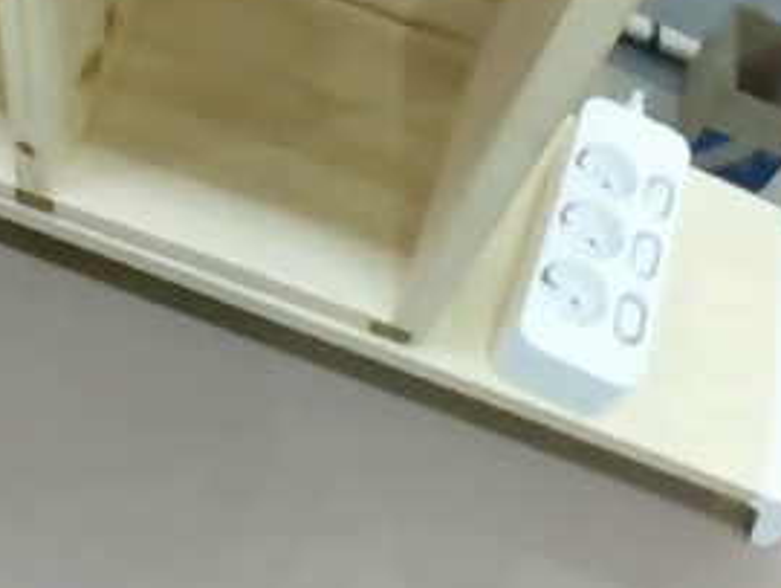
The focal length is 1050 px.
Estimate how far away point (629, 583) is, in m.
0.547
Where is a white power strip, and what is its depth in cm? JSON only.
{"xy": [579, 325], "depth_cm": 50.3}
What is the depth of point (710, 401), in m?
0.545
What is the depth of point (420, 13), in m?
0.566
